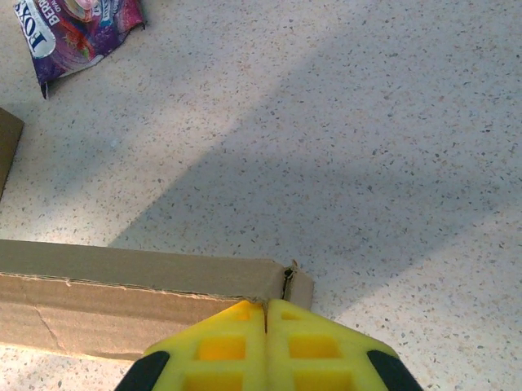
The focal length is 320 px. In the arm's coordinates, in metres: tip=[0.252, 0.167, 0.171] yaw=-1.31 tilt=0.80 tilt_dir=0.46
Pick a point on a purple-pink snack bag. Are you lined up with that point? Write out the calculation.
Purple-pink snack bag: pixel (69, 34)
Where the gripper would land, going straight down: (310, 310)
Error right in the picture ≈ -0.241 m
Error up in the picture ≈ 0.286 m
Picture right, in the arm's axes = (cos(yaw), sin(yaw)) = (cos(-1.31), sin(-1.31)) = (0.258, -0.966)
Picture up, in the arm's axes = (-sin(yaw), cos(yaw)) = (0.966, 0.258)
Move = error right · picture right + error up · picture up = -0.241 · (0.258, -0.966) + 0.286 · (0.966, 0.258) = (0.214, 0.307) m
Target = tip + move = (0.252, 0.167) + (0.214, 0.307) = (0.466, 0.474) m
Distance to move = √(0.214² + 0.307²) = 0.374 m
Lined up (within 0.02 m)? 0.374 ≥ 0.02, so no
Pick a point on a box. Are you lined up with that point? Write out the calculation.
Box: pixel (11, 125)
Where the gripper would land, going straight down: (310, 310)
Error right in the picture ≈ -0.312 m
Error up in the picture ≈ 0.192 m
Picture right, in the arm's axes = (cos(yaw), sin(yaw)) = (cos(-1.31), sin(-1.31)) = (0.258, -0.966)
Picture up, in the arm's axes = (-sin(yaw), cos(yaw)) = (0.966, 0.258)
Move = error right · picture right + error up · picture up = -0.312 · (0.258, -0.966) + 0.192 · (0.966, 0.258) = (0.105, 0.351) m
Target = tip + move = (0.252, 0.167) + (0.105, 0.351) = (0.357, 0.518) m
Distance to move = √(0.105² + 0.351²) = 0.366 m
Lined up (within 0.02 m)? 0.366 ≥ 0.02, so no
